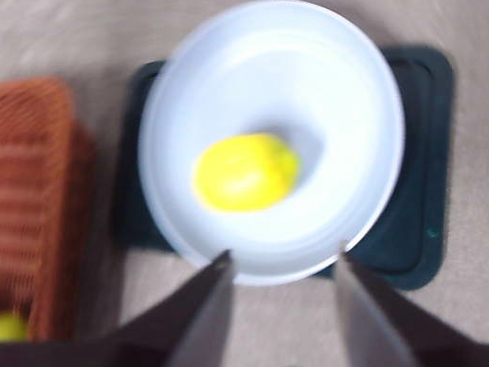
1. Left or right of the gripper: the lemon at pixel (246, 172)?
Left
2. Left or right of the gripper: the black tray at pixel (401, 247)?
Right
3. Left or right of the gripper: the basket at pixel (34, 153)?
Left
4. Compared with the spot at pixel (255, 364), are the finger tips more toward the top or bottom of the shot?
Top
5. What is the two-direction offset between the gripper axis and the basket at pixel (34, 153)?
24.0 cm left, 5.5 cm down
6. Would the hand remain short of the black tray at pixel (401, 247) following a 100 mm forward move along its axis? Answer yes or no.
Yes
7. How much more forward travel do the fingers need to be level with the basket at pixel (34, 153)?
28.8 cm
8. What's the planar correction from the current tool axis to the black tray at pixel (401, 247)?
7.3 cm right, 6.9 cm down
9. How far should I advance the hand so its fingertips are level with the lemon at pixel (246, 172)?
14.0 cm
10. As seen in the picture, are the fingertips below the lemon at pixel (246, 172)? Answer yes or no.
Yes
